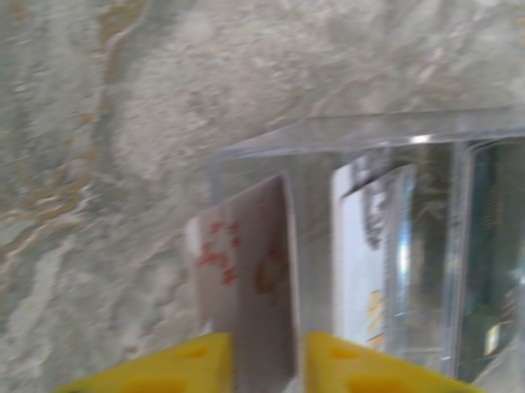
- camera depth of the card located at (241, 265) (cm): 10.3
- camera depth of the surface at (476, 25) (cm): 14.5
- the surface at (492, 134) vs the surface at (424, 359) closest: surface at (492, 134)
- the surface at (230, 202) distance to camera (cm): 10.0
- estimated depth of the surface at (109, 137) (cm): 17.0
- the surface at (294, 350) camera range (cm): 12.8
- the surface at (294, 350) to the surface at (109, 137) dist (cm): 11.4
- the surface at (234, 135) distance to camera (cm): 16.4
